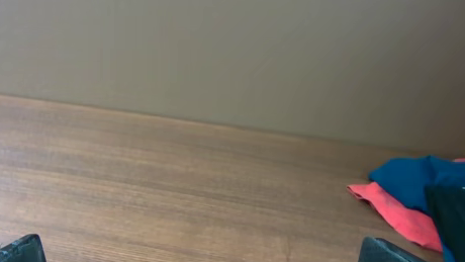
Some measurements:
Which way, right or left, should you tell someone standing in front of the camera and facing it to turn so the red garment @ (408, 221) is straight ahead?
(a) left
(b) right
Answer:
a
If you were aiming the camera, would you swing it left or right to put the red garment @ (408, 221) dead centre?
(a) right
(b) left
Answer:
a
